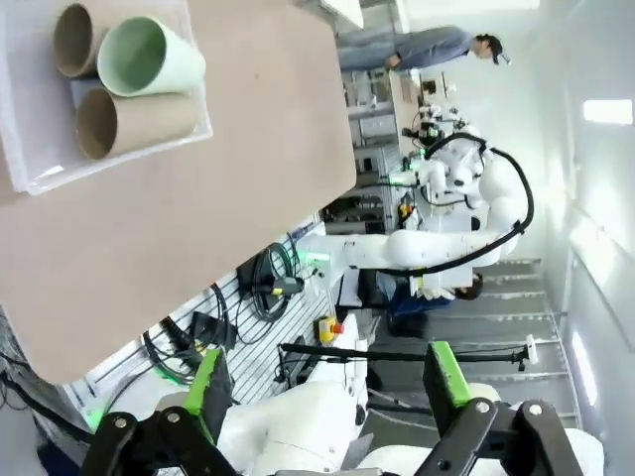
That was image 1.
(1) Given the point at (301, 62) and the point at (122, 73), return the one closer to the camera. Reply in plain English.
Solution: The point at (122, 73) is nearer the lens.
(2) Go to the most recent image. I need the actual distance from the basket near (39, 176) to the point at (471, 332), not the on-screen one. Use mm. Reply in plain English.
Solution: Roughly 4524 mm.
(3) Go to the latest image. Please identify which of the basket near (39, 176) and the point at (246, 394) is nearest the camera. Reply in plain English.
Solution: I'd say the basket near (39, 176).
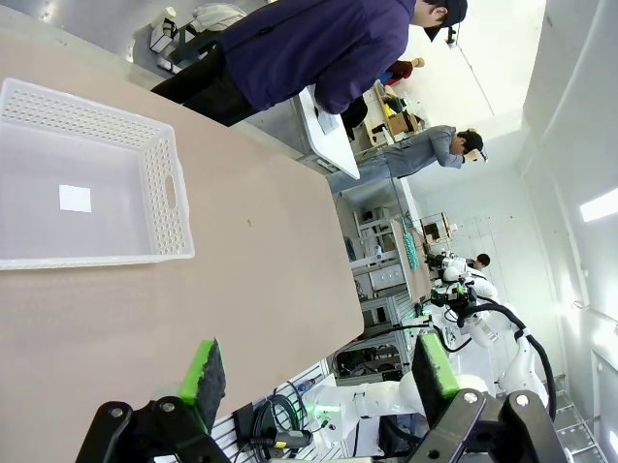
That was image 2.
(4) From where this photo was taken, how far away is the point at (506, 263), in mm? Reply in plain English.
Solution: 4540 mm.
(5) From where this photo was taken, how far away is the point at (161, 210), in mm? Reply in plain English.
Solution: That's 501 mm.
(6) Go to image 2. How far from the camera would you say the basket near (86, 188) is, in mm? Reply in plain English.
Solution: Estimated at 412 mm.
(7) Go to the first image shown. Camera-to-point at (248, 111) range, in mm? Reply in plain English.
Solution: It's roughly 670 mm from the lens.
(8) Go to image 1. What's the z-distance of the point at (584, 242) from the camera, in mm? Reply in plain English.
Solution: About 3212 mm from the camera.
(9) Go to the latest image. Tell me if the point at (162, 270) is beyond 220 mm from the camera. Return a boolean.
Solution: true
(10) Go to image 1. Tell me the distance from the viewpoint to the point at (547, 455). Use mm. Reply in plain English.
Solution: I'd say 69 mm.
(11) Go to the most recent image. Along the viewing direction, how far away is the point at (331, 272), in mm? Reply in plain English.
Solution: Its depth is about 1050 mm.
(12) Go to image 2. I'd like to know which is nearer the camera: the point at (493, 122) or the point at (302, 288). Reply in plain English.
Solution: The point at (302, 288) is in front.
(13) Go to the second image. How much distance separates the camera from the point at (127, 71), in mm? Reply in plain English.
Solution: Its depth is about 1602 mm.
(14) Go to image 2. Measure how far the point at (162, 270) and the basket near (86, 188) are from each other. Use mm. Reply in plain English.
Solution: Close to 169 mm.
